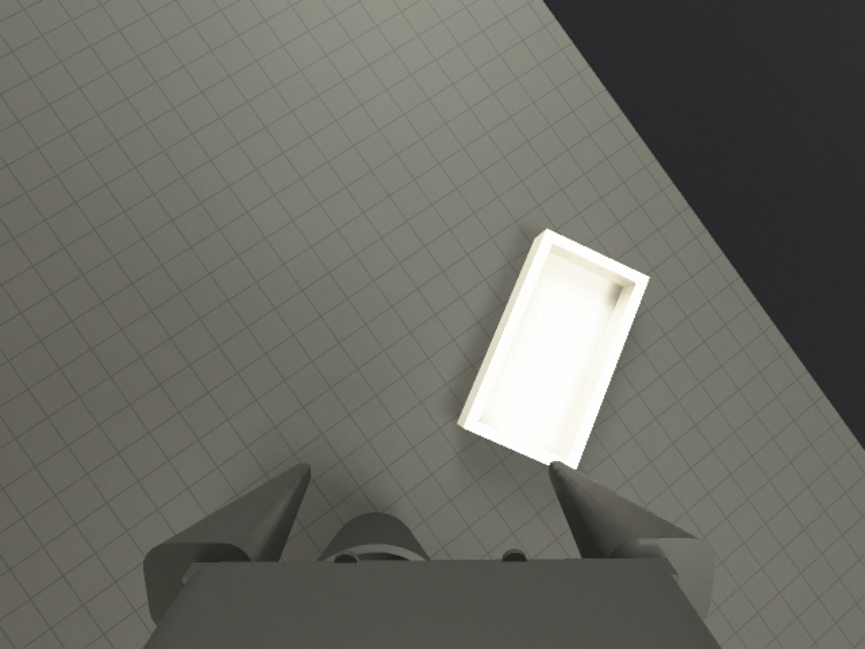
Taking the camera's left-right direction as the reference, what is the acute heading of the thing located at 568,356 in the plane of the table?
66°.
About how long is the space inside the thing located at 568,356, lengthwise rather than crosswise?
105 mm.
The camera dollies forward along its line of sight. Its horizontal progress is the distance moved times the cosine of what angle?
82°.
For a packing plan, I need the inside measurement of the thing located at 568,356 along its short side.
52 mm.
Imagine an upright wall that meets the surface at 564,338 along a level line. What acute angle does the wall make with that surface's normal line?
0°.
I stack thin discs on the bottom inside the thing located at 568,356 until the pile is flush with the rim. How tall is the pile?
15 mm.
